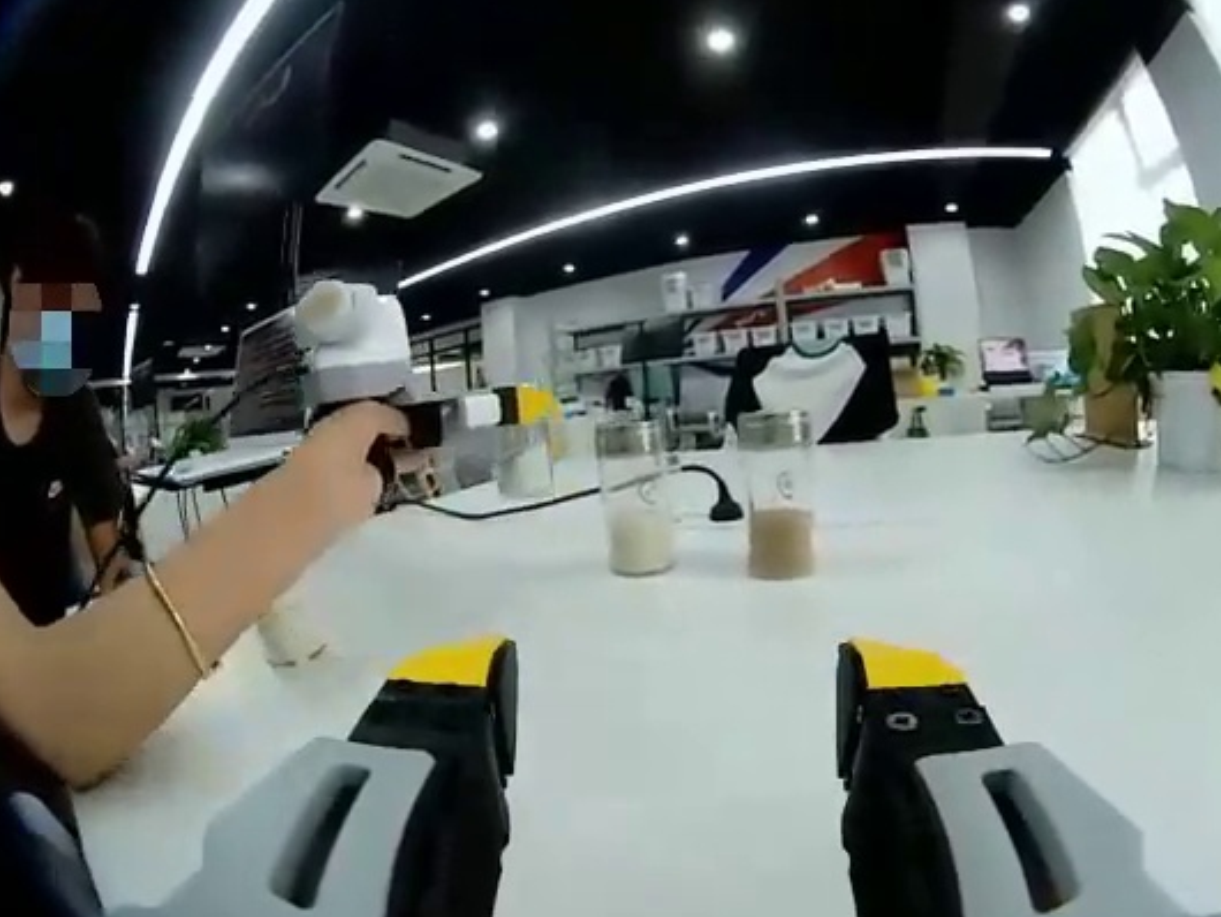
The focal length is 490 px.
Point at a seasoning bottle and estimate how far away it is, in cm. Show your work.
Position in the image: (777, 441)
Edge pixels: (750, 498), (812, 492)
Size in pixels = √((812 - 750)² + (498 - 492)²) = 62 px
Actual size ≈ 4.6 cm
Depth = focal length · actual size / size in pixels = 490 · 4.6 / 62 = 36.4 cm
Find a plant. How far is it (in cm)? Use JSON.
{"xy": [941, 358], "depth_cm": 280.2}
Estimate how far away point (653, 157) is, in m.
3.606
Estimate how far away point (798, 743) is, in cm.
16.3
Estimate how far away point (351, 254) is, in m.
3.740
